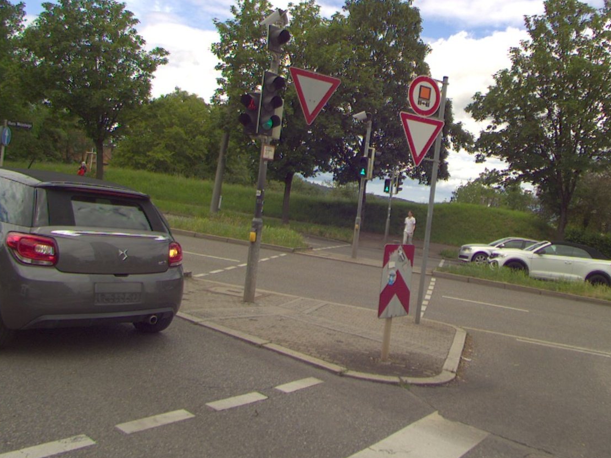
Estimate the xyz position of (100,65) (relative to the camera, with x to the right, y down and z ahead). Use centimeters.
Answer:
(-1006, -784, 2806)

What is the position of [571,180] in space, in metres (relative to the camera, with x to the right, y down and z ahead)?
(11.87, -2.05, 22.90)

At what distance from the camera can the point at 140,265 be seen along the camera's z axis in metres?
4.80

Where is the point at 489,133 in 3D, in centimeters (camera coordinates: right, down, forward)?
(883, -442, 2494)

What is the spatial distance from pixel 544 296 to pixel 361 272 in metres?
5.03

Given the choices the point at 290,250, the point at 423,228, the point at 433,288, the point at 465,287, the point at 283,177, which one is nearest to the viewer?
the point at 433,288

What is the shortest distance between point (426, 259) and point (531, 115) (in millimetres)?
8316

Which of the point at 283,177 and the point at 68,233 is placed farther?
the point at 283,177

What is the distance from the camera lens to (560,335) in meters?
9.55

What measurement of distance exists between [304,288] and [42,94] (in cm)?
2068

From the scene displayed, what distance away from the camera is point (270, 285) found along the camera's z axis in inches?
416

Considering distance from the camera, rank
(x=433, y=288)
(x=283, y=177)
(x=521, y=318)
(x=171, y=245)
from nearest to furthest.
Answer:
(x=171, y=245)
(x=521, y=318)
(x=433, y=288)
(x=283, y=177)

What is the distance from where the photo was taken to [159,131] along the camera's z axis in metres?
71.2

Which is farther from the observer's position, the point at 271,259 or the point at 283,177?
the point at 283,177

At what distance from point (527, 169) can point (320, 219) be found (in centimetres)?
1278

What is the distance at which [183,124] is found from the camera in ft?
263

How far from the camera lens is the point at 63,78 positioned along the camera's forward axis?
25.6m

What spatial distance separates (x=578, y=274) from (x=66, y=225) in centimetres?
1601

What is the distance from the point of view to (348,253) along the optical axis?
19.6 meters

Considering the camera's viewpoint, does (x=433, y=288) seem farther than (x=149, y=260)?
Yes

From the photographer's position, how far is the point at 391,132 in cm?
2746

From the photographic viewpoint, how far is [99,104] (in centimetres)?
2541

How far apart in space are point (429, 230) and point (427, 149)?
23.8 metres
